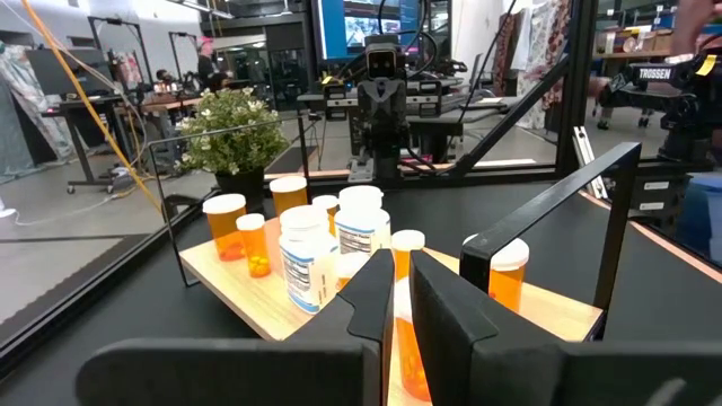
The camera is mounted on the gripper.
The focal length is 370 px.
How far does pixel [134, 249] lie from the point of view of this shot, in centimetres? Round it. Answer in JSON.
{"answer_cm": 53}
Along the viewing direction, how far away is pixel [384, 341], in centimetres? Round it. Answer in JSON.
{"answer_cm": 7}
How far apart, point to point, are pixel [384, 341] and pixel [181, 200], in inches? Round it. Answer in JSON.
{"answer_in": 29}
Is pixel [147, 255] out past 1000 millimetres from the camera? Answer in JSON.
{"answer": false}
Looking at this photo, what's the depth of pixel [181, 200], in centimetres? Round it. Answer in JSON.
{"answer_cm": 71}
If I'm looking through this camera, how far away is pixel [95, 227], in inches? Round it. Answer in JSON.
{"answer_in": 124}
